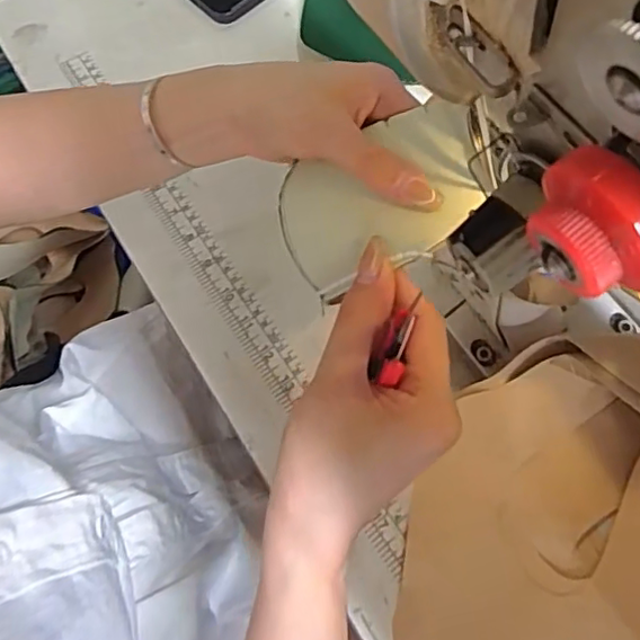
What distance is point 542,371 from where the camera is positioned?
0.418 metres

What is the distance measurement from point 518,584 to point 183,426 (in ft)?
1.093

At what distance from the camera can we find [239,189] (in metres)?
0.497

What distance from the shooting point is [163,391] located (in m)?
0.637

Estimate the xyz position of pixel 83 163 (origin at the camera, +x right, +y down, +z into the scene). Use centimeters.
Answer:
(-13.4, -9.3, 38.0)

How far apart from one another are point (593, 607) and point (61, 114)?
1.358 ft

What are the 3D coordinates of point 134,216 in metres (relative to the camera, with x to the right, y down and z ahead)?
(-0.131, -0.079, 0.480)

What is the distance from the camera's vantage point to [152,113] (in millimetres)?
345

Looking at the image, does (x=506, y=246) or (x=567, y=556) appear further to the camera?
(x=567, y=556)

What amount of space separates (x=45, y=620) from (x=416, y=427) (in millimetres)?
165

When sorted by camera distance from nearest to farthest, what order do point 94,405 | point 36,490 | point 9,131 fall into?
point 36,490
point 9,131
point 94,405

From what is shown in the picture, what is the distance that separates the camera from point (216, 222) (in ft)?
1.605

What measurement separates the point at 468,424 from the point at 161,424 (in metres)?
0.306

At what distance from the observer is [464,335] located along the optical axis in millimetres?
437

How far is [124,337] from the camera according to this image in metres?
0.657

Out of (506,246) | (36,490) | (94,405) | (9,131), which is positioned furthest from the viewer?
(94,405)

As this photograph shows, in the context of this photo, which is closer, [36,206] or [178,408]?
[36,206]

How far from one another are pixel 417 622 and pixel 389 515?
0.184 ft

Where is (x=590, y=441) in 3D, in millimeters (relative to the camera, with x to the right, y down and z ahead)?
(170, 71, 412)

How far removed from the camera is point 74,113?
0.372 meters

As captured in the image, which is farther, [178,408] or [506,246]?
[178,408]

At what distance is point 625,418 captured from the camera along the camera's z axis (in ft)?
1.337

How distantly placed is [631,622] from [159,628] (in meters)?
0.289
